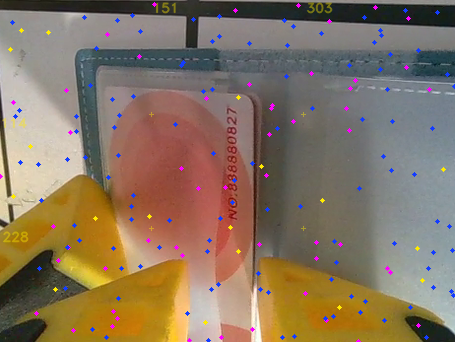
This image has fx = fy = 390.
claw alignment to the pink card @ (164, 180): 16 millimeters to the left, then 12 millimeters up.
